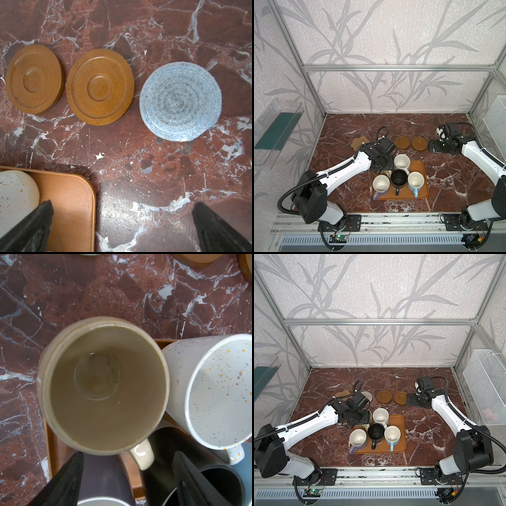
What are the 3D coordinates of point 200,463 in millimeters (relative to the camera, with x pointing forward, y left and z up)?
(117, -62, -65)

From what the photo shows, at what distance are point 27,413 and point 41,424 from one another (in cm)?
2.0

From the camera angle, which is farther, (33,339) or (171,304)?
(171,304)

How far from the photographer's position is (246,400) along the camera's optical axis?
0.424ft

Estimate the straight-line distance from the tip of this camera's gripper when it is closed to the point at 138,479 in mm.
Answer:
161

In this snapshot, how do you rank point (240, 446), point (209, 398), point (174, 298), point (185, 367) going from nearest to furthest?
point (185, 367) → point (240, 446) → point (209, 398) → point (174, 298)

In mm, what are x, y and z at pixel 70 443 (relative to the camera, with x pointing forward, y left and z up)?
(85, 33, -36)

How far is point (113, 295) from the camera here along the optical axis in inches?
6.68

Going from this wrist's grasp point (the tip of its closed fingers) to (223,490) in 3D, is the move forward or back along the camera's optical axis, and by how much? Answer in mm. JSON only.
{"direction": "forward", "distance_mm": 49}

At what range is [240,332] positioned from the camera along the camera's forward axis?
215mm

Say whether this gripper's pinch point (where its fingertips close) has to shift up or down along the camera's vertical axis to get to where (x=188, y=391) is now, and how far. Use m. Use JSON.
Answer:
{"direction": "up", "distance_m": 0.043}

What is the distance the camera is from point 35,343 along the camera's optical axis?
163mm

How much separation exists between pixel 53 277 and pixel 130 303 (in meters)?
0.09

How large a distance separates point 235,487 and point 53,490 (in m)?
0.15

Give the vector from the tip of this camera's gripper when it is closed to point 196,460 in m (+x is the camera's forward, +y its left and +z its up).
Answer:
(0.027, -0.060, -0.014)

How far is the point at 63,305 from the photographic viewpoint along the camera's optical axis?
6.35 inches

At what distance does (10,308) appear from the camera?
0.15 meters

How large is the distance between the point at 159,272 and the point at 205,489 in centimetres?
20.4

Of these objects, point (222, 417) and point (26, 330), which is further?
point (26, 330)

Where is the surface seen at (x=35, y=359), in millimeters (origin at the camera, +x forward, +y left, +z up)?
(166, 104, 22)

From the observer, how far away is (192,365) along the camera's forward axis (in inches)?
4.04

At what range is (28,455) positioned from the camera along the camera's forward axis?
18.5 cm

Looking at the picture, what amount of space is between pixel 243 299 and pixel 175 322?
0.11 m

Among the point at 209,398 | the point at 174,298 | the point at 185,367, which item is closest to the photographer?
the point at 185,367

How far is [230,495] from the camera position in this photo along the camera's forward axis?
0.450ft

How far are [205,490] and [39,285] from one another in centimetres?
21.1
